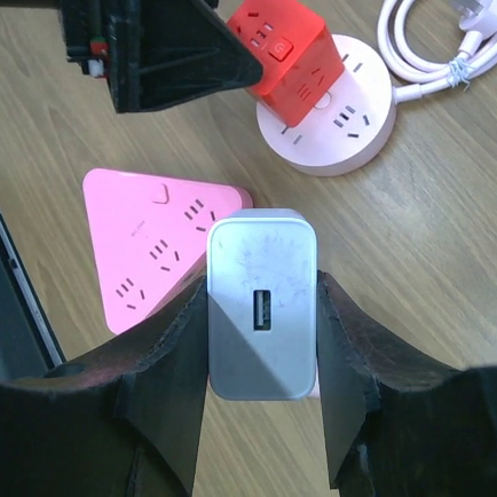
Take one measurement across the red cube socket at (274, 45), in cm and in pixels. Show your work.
Actual span: about 7.9 cm
Opposite edges: (236, 12), (326, 90)
Apparent span = sqrt((326 - 236)^2 + (90 - 12)^2) = 119 px
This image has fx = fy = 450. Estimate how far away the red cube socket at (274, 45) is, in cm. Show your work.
Distance from the camera = focal length * actual span / apparent span = 450 * 7.9 / 119 = 29.9 cm
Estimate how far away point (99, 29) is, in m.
0.210
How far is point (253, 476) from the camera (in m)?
0.330
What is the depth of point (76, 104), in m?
0.445
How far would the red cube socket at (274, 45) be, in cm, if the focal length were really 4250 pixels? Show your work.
Distance from the camera = focal length * actual span / apparent span = 4250 * 7.9 / 119 = 282.1 cm
